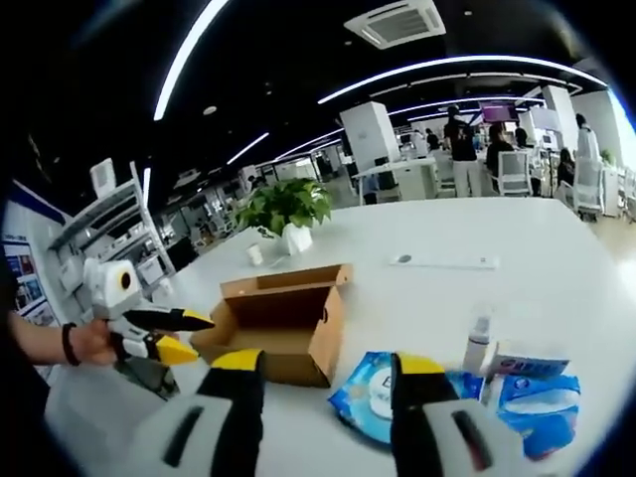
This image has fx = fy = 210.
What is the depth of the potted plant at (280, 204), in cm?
75.9
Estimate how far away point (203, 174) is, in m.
4.87
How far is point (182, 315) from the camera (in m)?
0.23
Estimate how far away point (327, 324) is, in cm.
30.5
